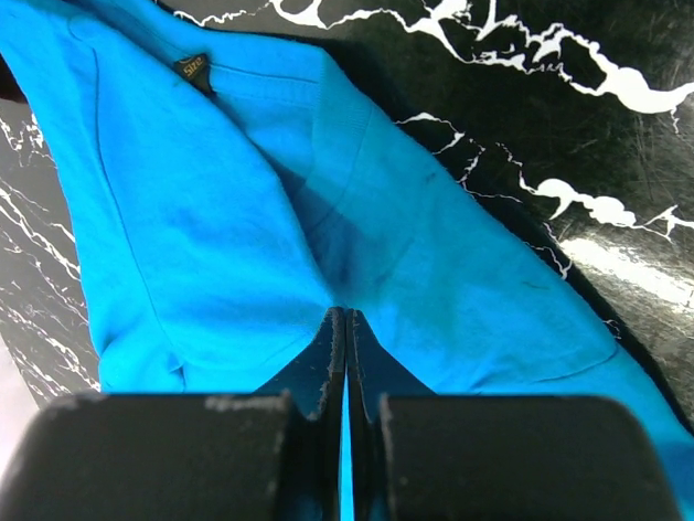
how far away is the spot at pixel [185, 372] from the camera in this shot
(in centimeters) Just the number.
28.2

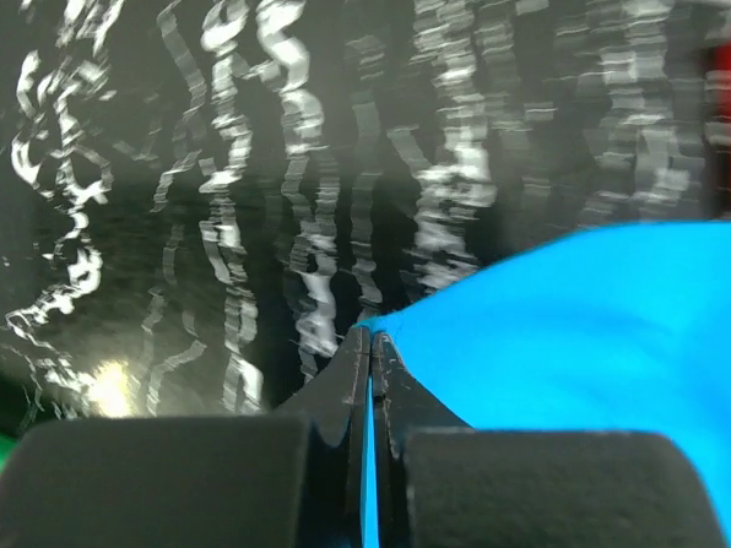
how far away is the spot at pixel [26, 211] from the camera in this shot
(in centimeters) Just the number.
29.8

